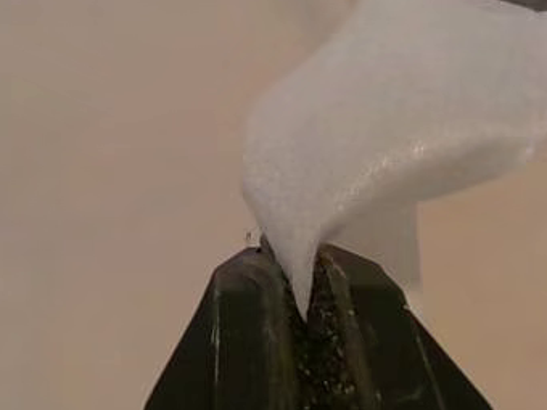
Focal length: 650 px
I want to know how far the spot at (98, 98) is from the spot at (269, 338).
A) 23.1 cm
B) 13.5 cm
A

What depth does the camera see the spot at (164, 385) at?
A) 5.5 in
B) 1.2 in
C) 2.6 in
C

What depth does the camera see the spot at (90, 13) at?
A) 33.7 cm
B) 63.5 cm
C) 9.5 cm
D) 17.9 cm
A

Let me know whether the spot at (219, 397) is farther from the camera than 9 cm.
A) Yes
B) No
B

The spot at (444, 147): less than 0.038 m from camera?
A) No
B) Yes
A

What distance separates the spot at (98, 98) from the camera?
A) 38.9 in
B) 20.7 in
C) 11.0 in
C

